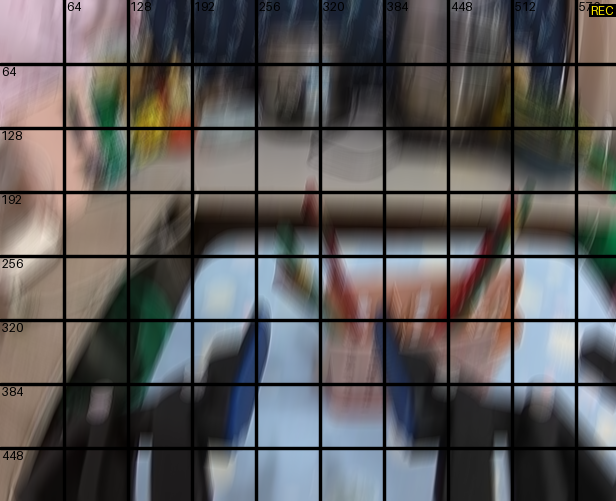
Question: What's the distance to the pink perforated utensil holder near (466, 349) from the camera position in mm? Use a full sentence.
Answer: The depth of the pink perforated utensil holder near (466, 349) is 241mm.

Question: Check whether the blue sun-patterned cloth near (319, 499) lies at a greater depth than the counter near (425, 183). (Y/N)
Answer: N.

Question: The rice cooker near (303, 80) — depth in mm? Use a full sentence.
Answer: The depth of the rice cooker near (303, 80) is 708mm.

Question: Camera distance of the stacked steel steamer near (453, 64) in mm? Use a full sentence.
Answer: The picture puts the stacked steel steamer near (453, 64) at a depth of 560mm.

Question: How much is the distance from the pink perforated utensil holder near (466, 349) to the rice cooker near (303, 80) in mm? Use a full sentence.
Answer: The estimated distance from the rice cooker near (303, 80) to the pink perforated utensil holder near (466, 349) is 687mm.

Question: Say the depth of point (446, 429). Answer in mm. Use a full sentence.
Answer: Measured from the camera, point (446, 429) is 61mm away.

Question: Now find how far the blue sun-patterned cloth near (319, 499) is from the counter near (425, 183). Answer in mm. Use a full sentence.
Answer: Taking depth into account, the counter near (425, 183) and the blue sun-patterned cloth near (319, 499) are 566mm apart.

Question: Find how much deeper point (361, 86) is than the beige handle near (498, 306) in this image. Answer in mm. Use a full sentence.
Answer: The difference in camera distance, point (361, 86) minus the beige handle near (498, 306), is 717mm.

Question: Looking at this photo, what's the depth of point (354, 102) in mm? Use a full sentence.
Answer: From the lens, point (354, 102) is about 1034mm away.

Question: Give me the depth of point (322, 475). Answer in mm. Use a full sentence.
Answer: The camera's distance to point (322, 475) comes out to 268mm.

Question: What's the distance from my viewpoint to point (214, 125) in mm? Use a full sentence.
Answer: In this image, the depth of point (214, 125) is roughly 718mm.

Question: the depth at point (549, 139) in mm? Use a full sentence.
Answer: The depth of point (549, 139) is 527mm.

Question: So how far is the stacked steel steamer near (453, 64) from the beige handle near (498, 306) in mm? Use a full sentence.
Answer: The direct distance between the stacked steel steamer near (453, 64) and the beige handle near (498, 306) works out to 531mm.

